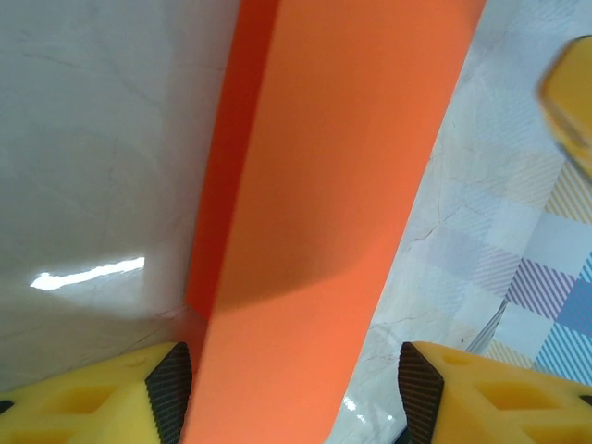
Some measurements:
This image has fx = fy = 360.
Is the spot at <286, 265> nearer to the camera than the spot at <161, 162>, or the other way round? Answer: The spot at <161, 162>
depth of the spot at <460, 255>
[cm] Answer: 27.2 centimetres
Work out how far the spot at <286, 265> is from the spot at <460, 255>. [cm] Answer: 21.9 centimetres
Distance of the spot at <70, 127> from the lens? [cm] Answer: 5.7 centimetres
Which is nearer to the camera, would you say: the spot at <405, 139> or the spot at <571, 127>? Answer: The spot at <571, 127>
